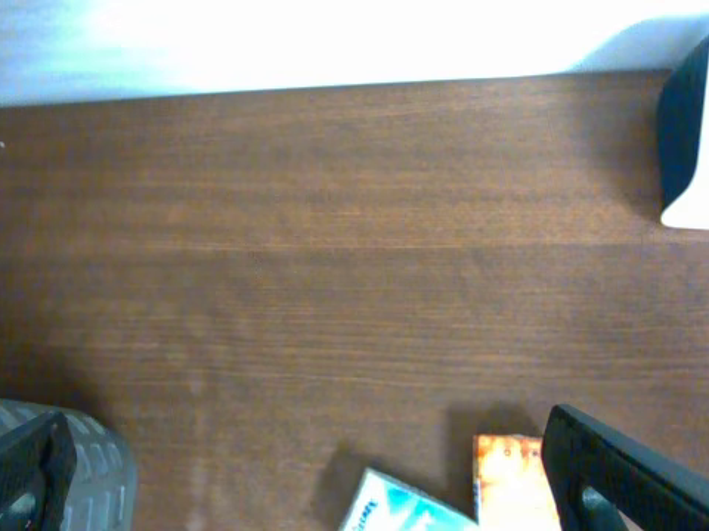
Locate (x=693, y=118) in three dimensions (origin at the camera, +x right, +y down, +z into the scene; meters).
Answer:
(0.225, -0.098, 0.337)

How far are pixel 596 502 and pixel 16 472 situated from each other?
0.10 m

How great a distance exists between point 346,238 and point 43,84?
0.31m

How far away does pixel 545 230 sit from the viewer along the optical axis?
1.240ft

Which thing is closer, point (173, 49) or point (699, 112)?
point (699, 112)

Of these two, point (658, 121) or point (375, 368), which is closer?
point (375, 368)

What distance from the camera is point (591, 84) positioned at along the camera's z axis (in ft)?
1.35

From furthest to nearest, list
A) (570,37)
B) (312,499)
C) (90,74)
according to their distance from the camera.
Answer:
(90,74) > (570,37) > (312,499)

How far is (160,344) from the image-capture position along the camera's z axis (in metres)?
0.36

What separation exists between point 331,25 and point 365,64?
0.05 meters

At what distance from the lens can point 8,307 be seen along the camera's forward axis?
37.3 centimetres

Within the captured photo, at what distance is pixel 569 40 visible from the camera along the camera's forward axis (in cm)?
37.8

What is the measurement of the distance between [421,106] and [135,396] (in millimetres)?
329

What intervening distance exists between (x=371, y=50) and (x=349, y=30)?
1.14 inches

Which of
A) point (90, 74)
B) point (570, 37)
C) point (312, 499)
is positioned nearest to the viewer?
point (312, 499)

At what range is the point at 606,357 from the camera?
351 mm

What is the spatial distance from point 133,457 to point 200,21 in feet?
1.08

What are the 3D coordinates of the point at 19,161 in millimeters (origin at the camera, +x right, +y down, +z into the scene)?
(-307, -96, 412)

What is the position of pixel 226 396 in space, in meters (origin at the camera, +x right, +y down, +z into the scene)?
(-0.095, 0.097, 0.350)

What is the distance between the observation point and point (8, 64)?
1.267 ft

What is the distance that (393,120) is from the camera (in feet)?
1.34

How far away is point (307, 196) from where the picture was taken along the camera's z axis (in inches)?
15.44
